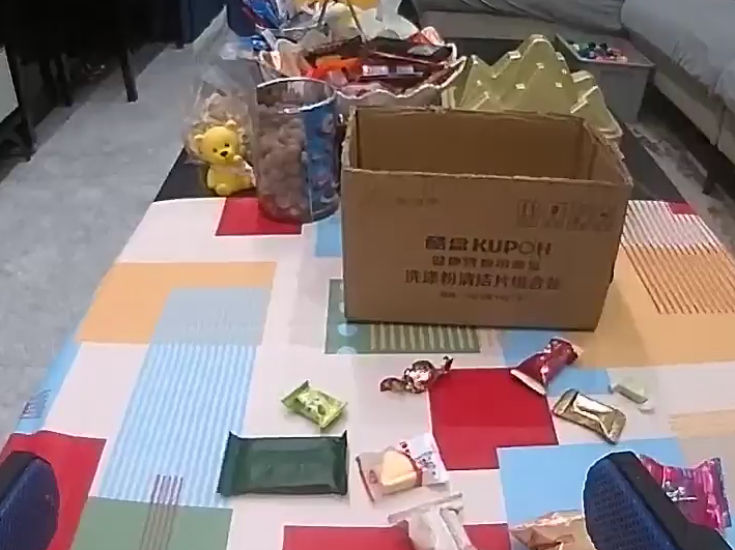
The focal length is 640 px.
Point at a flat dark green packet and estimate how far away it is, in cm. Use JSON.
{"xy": [285, 465], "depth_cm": 43.9}
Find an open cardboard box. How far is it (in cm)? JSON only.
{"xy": [485, 235], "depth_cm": 49.8}
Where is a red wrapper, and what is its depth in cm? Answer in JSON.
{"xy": [547, 365], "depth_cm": 49.5}
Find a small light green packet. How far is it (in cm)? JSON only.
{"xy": [314, 403], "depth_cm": 48.2}
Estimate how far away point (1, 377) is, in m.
1.114
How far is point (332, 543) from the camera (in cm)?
39.5
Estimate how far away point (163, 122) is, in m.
2.060
